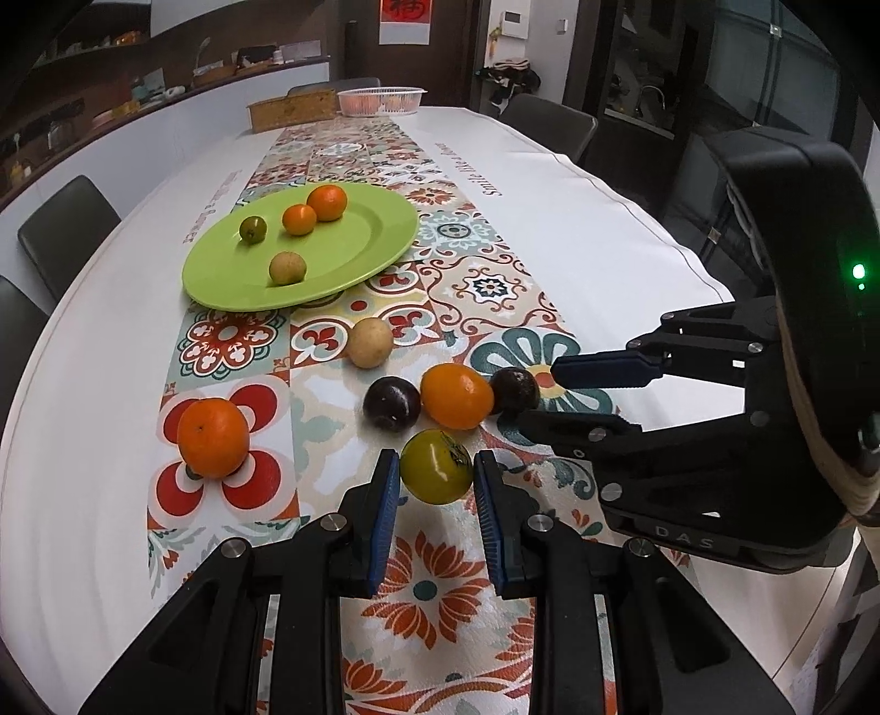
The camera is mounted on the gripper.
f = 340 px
If the yellow-green tomato at (435, 465) stays put, does the green plate at (224, 271) need a nudge closer to the camera or farther from the camera to meet it? closer
Ignoring left and right, is the big orange at (212, 428) up or down from the green plate at (224, 271) in the picture? down
If the robot picked up the yellow-green tomato at (435, 465), would it need to carry it left or right to reach the big orange at (212, 428)? left
Regarding the picture, is the yellow-green tomato at (435, 465) down or up from the green plate at (224, 271)? down
Hey, can you tell me if the yellow-green tomato at (435, 465) is wider than 0.05 m? Yes or no? no
quick one: does the yellow-green tomato at (435, 465) move right or left to get to the green plate at (224, 271)? left
Looking at the big orange at (212, 428), would the green plate at (224, 271) have to come closer to the camera or go farther from it to end up there? closer
